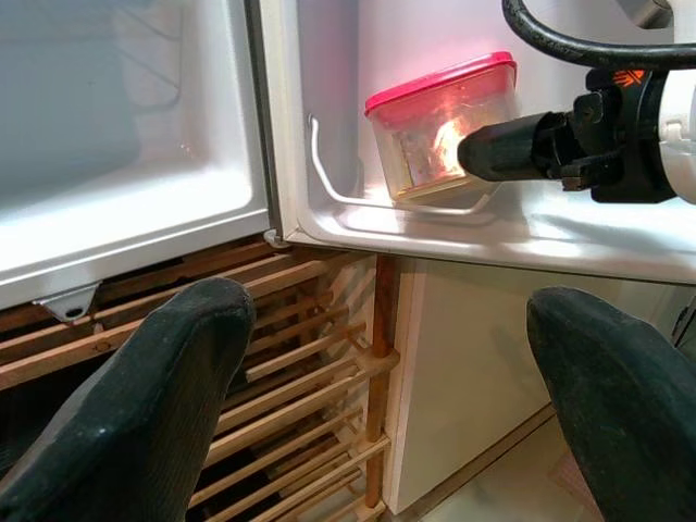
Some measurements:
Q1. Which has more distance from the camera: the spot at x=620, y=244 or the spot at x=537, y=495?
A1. the spot at x=537, y=495

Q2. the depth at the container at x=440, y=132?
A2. about 25.6 cm

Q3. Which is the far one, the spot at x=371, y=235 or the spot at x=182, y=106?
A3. the spot at x=182, y=106

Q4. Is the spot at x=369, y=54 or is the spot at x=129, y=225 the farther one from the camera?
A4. the spot at x=129, y=225

